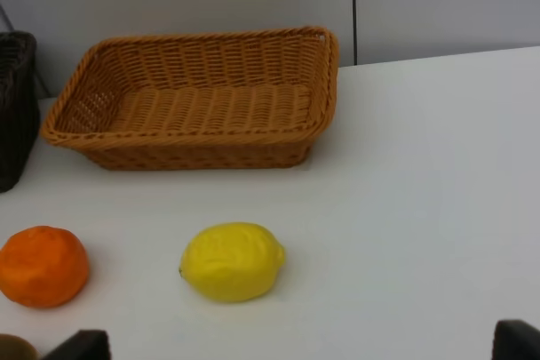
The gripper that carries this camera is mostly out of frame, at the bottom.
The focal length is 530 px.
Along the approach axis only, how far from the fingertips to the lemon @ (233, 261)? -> The lemon @ (233, 261) is 0.277 meters ahead.
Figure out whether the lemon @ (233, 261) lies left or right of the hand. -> Left, that's it.
